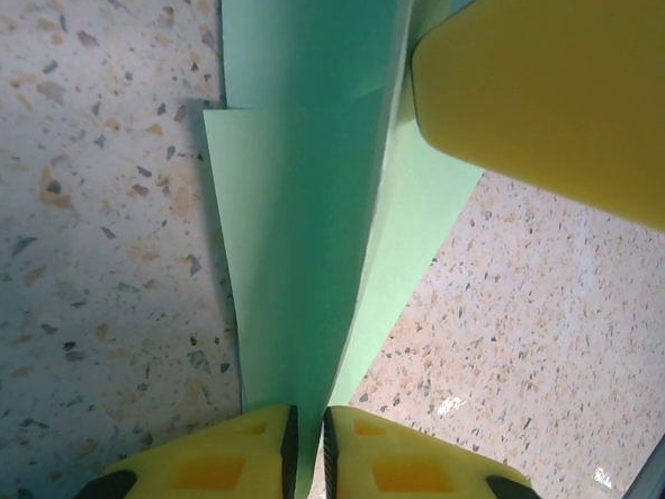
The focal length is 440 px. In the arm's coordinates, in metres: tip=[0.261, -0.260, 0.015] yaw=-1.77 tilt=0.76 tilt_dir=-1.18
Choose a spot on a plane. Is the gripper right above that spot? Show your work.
Plane: at (305, 221)
Going straight down, the gripper lands at: (309, 425)
Gap right in the image ≈ -0.003 m
Gap up in the image ≈ 0.043 m
Image right, in the arm's axes = (cos(yaw), sin(yaw)) = (cos(-1.77), sin(-1.77)) = (-0.198, -0.980)
Image up, in the arm's axes = (-sin(yaw), cos(yaw)) = (0.980, -0.198)
Move = gap right · image right + gap up · image up = -0.003 · (-0.198, -0.980) + 0.043 · (0.980, -0.198) = (0.043, -0.006) m
Goal = tip + move = (0.261, -0.260) + (0.043, -0.006) = (0.304, -0.266) m
Length of the move = √(0.043² + (-0.006)²) = 0.043 m
Lined up (within 0.02 m)? 0.043 ≥ 0.02, so no
